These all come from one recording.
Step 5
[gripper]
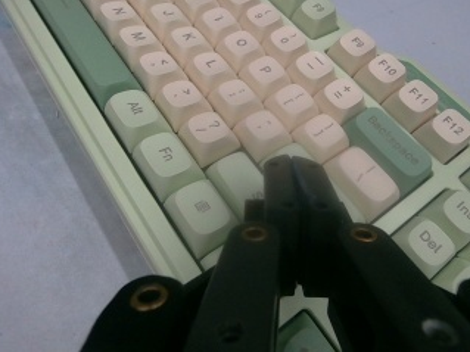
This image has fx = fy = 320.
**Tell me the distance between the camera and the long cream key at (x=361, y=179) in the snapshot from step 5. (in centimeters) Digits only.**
11.2

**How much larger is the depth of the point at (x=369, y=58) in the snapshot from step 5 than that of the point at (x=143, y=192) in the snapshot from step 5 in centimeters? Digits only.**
2.9

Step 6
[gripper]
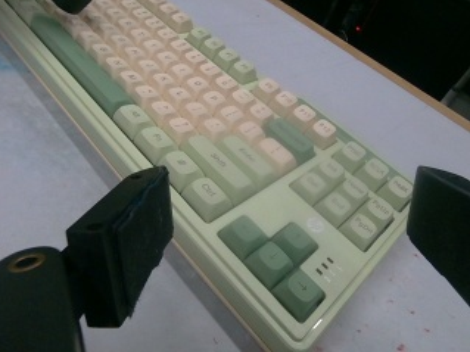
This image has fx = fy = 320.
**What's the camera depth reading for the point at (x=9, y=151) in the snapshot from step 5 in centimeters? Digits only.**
13.9

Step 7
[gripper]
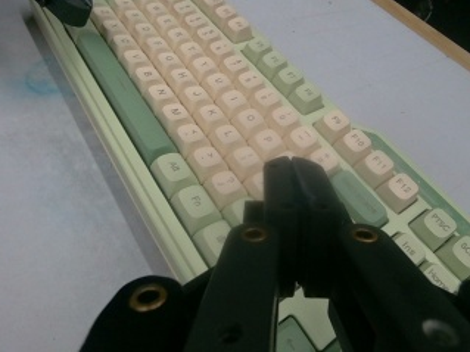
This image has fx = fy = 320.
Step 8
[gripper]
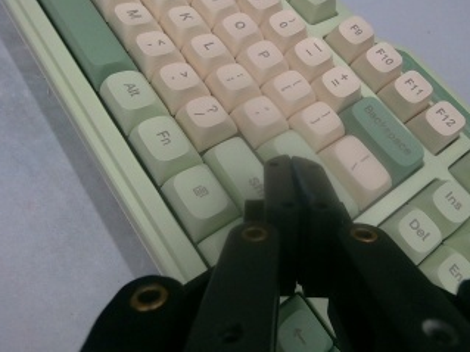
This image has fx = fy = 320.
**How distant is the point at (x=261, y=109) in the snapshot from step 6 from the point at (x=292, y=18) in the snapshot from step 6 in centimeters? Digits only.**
34.6

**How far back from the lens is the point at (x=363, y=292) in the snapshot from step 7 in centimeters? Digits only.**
5.8

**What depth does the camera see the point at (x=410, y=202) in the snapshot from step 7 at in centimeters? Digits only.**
17.1

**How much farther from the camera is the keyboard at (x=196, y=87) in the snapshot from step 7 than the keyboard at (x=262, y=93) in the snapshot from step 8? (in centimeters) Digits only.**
7.3

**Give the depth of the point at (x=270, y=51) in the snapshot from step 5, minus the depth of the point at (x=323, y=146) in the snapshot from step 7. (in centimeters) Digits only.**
-4.7

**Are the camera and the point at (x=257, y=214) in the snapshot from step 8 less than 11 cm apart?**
yep

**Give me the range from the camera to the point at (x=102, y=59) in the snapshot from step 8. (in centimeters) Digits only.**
12.4

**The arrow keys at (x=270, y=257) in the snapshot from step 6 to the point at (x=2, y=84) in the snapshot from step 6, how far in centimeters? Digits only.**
21.7

